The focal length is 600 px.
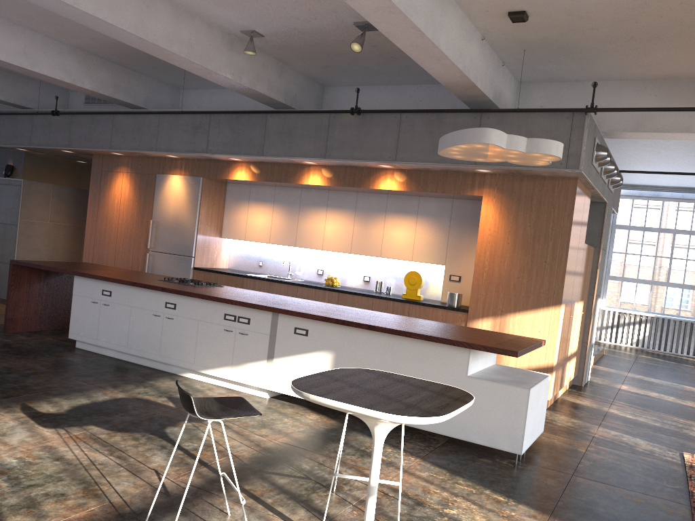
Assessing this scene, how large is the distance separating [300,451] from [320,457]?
18 centimetres

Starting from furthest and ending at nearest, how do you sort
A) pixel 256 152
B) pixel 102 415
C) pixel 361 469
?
1. pixel 256 152
2. pixel 102 415
3. pixel 361 469

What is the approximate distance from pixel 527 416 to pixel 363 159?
3886 millimetres

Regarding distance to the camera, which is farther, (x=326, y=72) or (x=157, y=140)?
(x=157, y=140)

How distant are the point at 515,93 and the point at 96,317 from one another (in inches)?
231

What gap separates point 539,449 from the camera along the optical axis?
550cm

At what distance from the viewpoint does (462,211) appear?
26.1ft

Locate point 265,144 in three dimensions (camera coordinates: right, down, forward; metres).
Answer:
(-1.47, -1.75, 8.15)

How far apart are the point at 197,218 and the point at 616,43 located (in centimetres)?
627

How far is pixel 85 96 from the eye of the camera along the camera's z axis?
11357 millimetres

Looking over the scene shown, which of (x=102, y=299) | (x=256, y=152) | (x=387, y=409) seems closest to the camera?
(x=387, y=409)

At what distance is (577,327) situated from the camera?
27.1ft

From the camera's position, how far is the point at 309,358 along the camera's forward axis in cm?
586

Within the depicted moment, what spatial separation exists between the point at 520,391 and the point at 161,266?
6.58 metres

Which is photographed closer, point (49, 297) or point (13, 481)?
point (13, 481)

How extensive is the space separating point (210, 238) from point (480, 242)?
453 cm

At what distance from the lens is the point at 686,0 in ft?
16.2

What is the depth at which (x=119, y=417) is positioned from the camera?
16.5 feet

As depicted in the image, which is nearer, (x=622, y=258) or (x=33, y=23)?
(x=33, y=23)

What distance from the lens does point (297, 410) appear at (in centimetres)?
586

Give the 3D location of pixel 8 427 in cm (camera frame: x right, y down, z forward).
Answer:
(-272, 115, 449)

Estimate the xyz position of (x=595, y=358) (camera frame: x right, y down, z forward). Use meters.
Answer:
(4.21, 1.61, 11.36)

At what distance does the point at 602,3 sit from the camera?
16.9 feet
